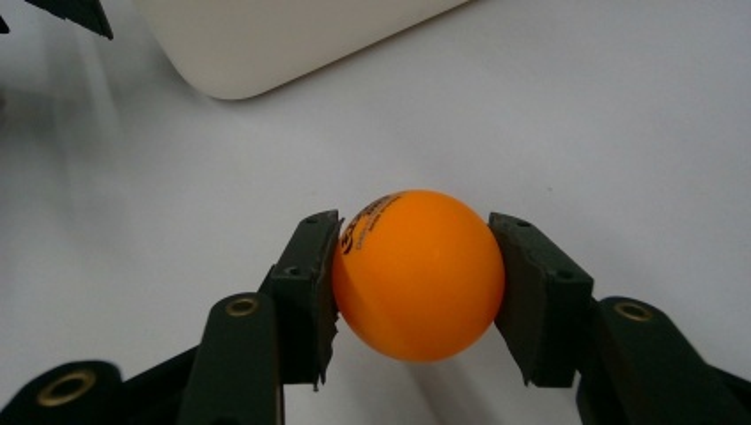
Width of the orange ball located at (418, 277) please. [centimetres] That'd be about 3.7 centimetres.
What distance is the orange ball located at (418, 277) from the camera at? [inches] About 2.9 inches from the camera.
